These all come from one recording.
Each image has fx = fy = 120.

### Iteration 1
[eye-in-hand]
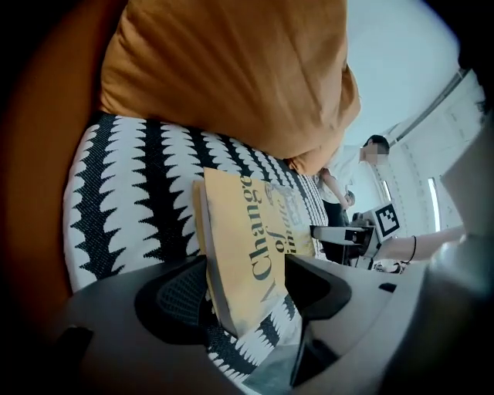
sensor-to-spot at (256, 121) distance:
6 in
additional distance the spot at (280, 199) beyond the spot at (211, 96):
3 in
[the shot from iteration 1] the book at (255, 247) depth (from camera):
4 in
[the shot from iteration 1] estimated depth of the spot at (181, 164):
5 in

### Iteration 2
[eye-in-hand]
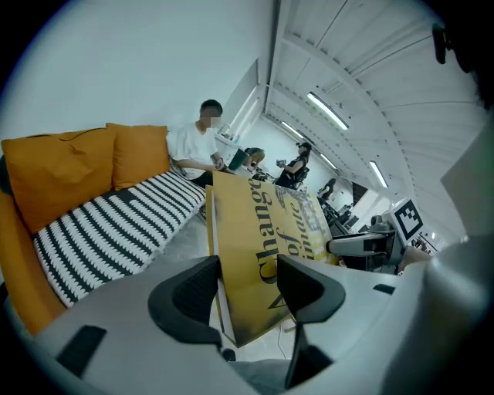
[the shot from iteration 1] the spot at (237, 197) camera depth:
5 in
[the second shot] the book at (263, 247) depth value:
5 in
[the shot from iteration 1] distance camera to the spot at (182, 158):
5 in
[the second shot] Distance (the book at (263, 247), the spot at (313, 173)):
236 in
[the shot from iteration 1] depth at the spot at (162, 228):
3 in
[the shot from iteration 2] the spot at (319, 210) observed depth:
8 in
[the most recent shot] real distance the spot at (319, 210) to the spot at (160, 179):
39 in
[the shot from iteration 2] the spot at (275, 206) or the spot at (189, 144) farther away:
the spot at (189, 144)
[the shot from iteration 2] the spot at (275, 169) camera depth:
205 in
